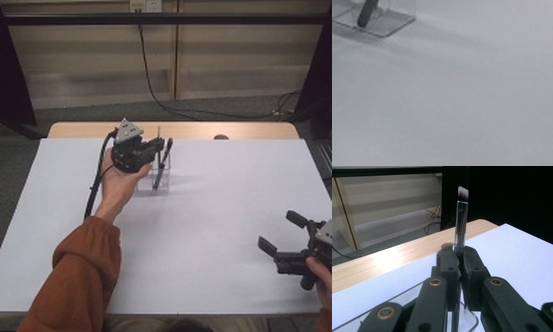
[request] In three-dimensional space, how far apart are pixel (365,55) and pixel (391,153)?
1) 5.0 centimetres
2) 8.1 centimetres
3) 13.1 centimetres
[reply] 3)
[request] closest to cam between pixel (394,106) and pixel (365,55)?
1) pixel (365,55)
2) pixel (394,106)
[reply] 2)
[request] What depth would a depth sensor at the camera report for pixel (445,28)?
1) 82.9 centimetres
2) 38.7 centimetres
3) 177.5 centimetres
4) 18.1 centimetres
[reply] 2)
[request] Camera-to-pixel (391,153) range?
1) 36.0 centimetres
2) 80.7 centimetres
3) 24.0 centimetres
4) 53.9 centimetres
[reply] 3)
